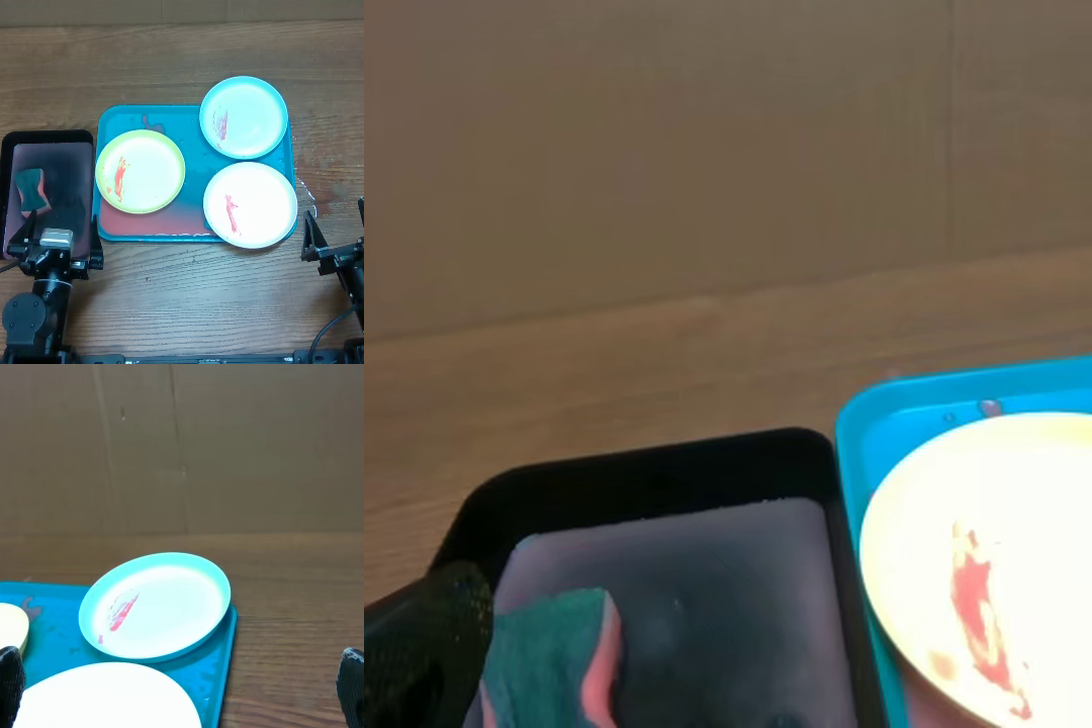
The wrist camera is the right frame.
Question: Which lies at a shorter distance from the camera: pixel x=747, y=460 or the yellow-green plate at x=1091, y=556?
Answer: yellow-green plate at x=1091, y=556

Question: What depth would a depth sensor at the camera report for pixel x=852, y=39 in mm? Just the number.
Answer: 524

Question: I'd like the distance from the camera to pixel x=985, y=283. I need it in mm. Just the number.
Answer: 548

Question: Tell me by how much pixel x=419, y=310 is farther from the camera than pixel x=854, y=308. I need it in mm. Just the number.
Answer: 115

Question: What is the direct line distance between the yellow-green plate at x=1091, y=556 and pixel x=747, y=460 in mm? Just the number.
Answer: 173

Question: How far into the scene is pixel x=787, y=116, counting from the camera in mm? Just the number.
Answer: 557

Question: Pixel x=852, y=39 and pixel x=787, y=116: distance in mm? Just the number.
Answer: 80

